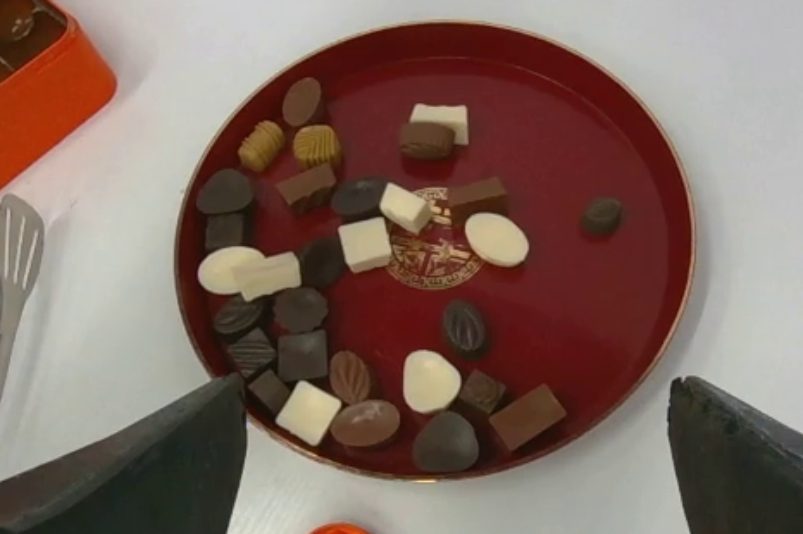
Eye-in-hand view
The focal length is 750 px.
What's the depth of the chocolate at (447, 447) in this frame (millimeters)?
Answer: 383 mm
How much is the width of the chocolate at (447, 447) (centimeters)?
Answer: 3.3 cm
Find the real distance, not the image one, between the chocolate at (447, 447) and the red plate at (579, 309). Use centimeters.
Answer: 11.2 cm
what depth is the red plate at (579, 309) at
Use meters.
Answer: 0.428 m
